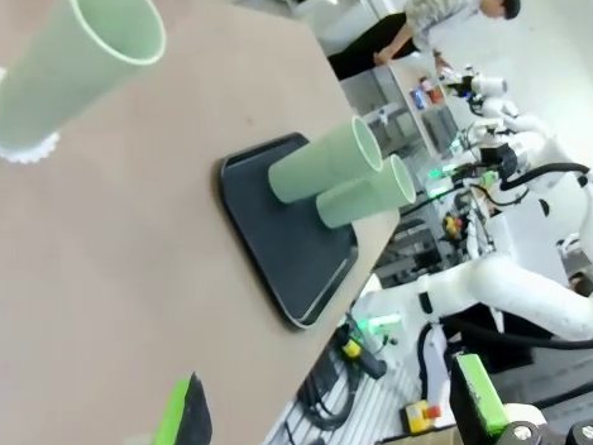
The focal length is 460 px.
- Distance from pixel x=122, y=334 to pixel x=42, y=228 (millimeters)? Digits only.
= 117
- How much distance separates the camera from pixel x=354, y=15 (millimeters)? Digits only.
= 3827
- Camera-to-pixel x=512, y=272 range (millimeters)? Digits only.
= 982
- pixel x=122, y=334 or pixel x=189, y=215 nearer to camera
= pixel x=122, y=334
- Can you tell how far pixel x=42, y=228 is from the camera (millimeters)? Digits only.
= 352
